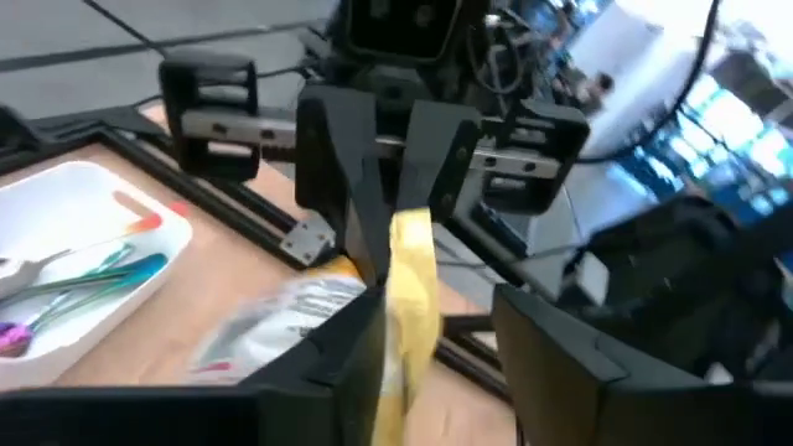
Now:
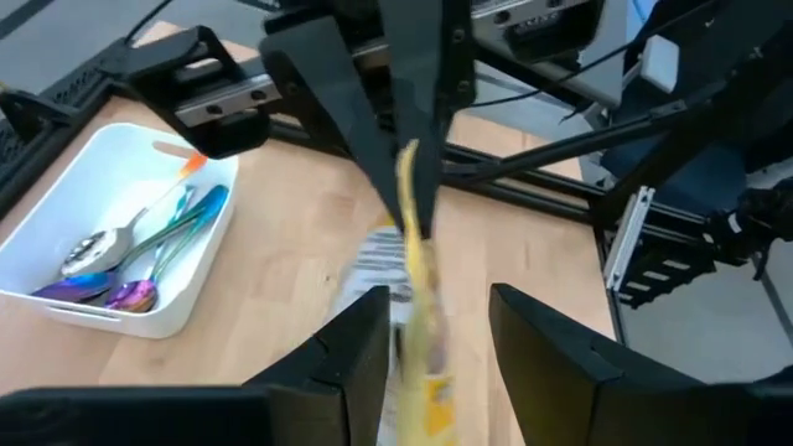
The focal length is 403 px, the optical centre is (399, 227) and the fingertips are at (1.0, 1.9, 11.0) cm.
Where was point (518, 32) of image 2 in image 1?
[491, 185]
